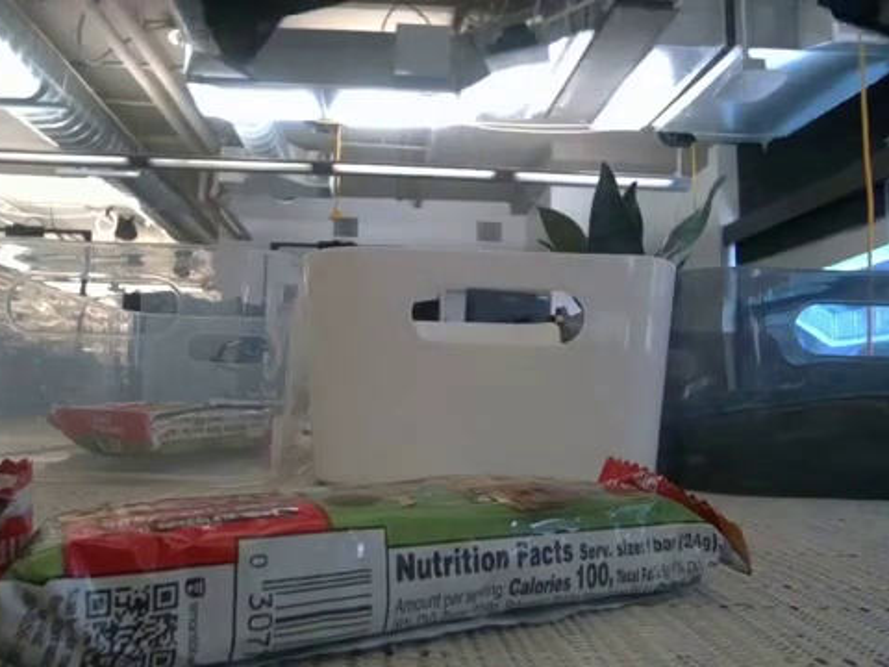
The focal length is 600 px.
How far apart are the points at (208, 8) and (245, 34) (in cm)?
3.5
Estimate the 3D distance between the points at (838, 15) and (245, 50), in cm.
33.7
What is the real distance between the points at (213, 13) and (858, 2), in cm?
35.6
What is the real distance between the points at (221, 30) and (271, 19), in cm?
3.7
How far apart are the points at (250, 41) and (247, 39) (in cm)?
0.3
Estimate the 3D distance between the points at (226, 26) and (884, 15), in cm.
35.5
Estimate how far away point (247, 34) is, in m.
0.371
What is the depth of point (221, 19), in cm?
34.0
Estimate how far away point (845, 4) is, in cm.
33.3
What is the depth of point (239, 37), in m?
0.354
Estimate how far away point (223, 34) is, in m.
0.351
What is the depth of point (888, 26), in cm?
32.0
